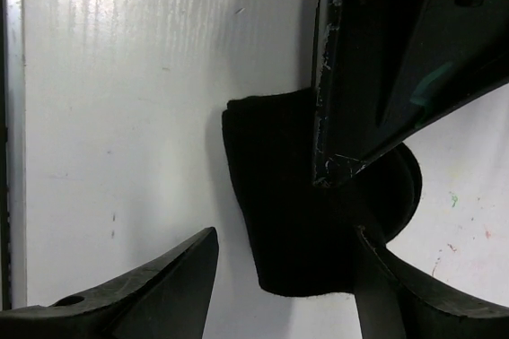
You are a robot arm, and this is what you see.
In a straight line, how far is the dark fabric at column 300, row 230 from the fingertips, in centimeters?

approximately 0.8 centimeters

